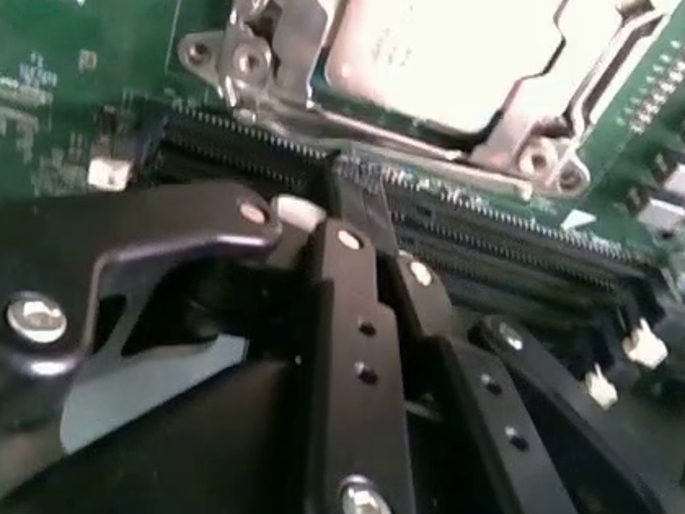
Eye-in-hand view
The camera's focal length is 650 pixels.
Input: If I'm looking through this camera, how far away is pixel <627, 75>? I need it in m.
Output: 0.140 meters
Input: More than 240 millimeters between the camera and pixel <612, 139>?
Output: no
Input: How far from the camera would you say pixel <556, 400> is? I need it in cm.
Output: 11.2 centimeters
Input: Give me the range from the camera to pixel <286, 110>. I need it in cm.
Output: 15.1 centimeters
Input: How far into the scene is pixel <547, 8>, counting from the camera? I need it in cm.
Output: 12.9 centimeters
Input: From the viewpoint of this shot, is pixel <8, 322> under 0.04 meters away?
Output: no
